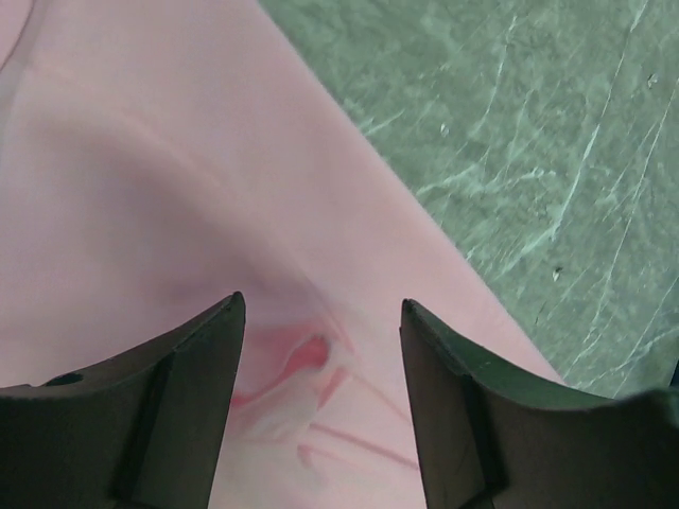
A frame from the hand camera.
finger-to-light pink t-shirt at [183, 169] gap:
89 millimetres
